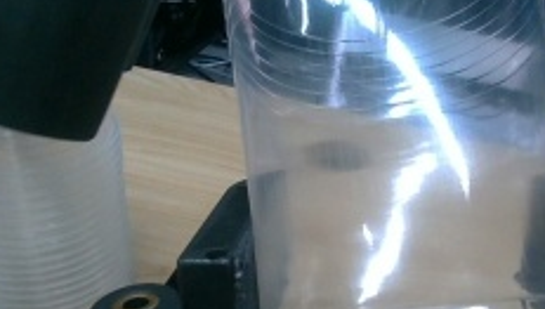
Camera distance of the spot at pixel (430, 204)? Use m. 0.069 meters.
The spot at pixel (109, 232) — depth? Use m. 0.239 meters.
How far does the spot at pixel (218, 303) sit from the spot at pixel (510, 215)? Use m. 0.043 meters.
If you stretched a string from the spot at pixel (88, 29) straight to the spot at pixel (430, 204), how long would it be? Use m. 0.050 meters.
distance from camera to the spot at pixel (218, 303)? Use m. 0.071 meters.
Find the depth of the spot at pixel (281, 220). Use m. 0.075 meters.
